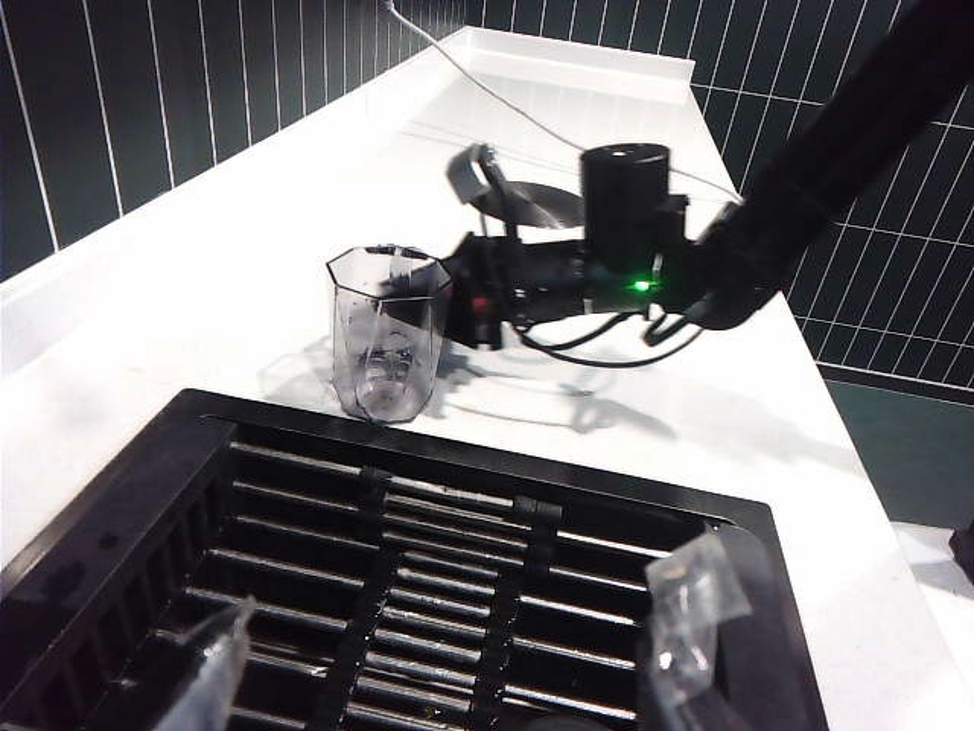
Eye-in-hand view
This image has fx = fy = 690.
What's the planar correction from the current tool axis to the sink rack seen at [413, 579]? Left by 49 mm / down by 254 mm.
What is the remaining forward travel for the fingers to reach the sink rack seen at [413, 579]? 256 mm.
